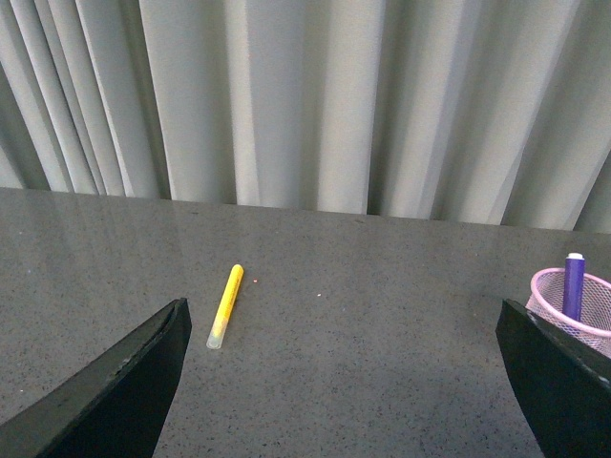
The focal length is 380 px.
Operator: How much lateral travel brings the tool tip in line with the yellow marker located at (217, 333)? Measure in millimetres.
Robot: The side-to-side move that centers the gripper on the yellow marker located at (217, 333) is 104 mm left.
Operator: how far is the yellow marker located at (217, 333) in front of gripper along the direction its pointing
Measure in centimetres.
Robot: Depth-wise, along the approach, the yellow marker located at (217, 333) lies in front of the fingers by 22.6 cm.
